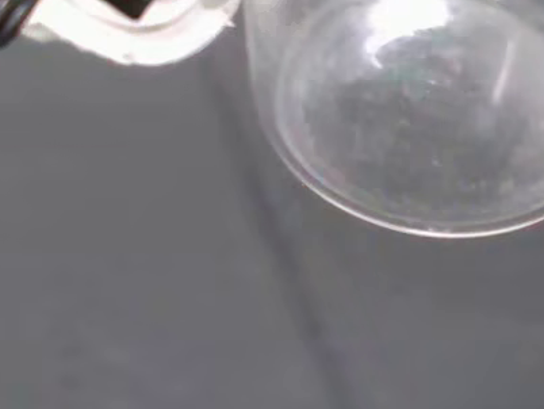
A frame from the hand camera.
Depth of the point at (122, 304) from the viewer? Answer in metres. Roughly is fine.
0.22
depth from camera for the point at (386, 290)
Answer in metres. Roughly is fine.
0.23
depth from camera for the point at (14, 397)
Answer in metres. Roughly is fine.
0.20
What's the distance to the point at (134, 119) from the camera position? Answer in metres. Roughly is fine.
0.28
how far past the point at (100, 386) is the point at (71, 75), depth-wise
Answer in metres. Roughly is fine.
0.10
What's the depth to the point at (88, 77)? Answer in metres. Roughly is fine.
0.30
